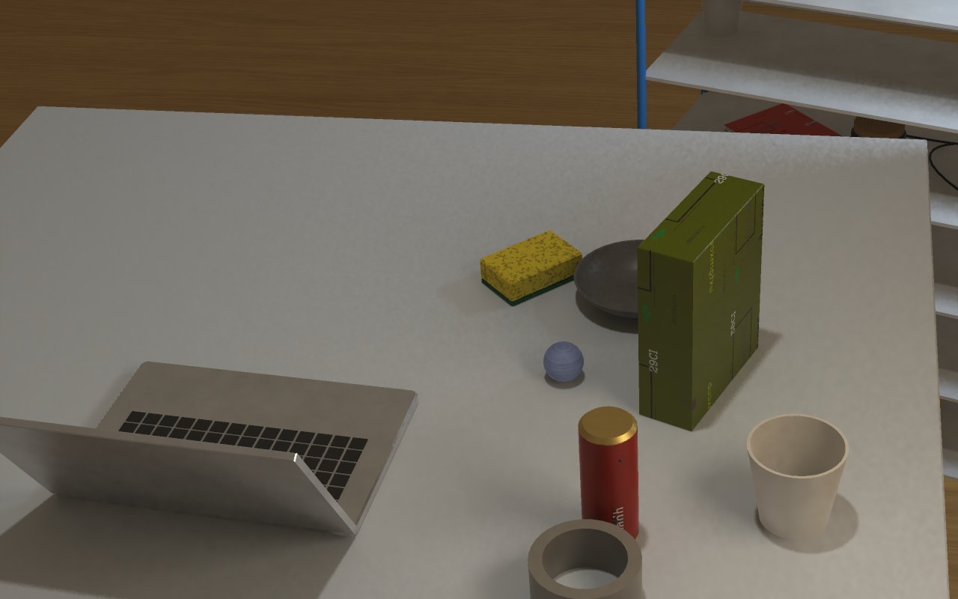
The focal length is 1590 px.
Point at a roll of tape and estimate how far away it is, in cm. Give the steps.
Location: (585, 552)
Edges: (528, 558), (641, 558)
Size in the image = 641 − 528 = 113 px
Physical size ≈ 10.0 cm
Distance = focal length × physical size ÷ size in the image = 1590 × 10.0 ÷ 113 = 140.7 cm
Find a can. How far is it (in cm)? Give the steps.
Location: (609, 467)
Edges: (607, 406), (609, 522)
Size in the image = √((609 − 607)² + (522 − 406)²) = 116 px
Physical size ≈ 10.8 cm
Distance = focal length × physical size ÷ size in the image = 1590 × 10.8 ÷ 116 = 148.0 cm
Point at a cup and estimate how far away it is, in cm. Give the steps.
Location: (796, 456)
Edges: (771, 532), (807, 415)
Size in the image = √((807 − 771)² + (532 − 415)²) = 122 px
Physical size ≈ 11.4 cm
Distance = focal length × physical size ÷ size in the image = 1590 × 11.4 ÷ 122 = 148.6 cm
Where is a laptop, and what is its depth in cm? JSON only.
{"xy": [223, 475], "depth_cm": 141.1}
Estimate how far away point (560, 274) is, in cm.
182.9
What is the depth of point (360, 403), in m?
1.663
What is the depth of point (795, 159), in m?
2.039
